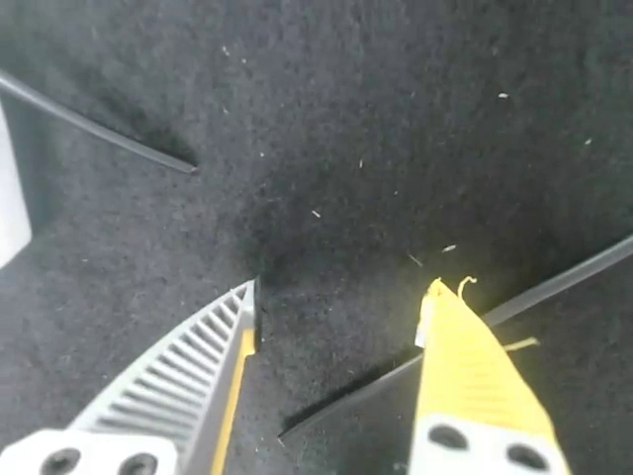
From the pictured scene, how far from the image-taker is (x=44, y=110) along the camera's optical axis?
0.103 meters

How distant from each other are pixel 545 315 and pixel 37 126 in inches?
5.87

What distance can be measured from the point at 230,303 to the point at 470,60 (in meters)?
0.084

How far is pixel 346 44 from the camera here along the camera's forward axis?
4.25 inches

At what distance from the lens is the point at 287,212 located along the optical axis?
12.1 centimetres

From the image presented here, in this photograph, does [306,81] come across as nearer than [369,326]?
Yes

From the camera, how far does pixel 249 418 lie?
14.2 centimetres

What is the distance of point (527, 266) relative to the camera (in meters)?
0.130

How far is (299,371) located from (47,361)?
7.5cm

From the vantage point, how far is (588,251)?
12.8 centimetres

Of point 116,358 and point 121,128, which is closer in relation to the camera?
point 121,128

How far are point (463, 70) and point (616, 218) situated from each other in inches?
2.41

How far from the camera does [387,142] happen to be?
0.381 feet

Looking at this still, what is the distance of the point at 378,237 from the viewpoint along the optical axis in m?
0.125

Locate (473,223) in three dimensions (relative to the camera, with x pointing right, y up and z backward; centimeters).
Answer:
(4.7, 0.2, -12.5)

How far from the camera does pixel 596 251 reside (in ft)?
0.421

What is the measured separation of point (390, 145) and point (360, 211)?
1.9cm

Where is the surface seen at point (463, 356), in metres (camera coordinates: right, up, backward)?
(0.033, -0.026, -0.094)

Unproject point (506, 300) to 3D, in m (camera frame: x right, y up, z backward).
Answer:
(0.059, -0.020, -0.133)

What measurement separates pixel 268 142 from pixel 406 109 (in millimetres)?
36
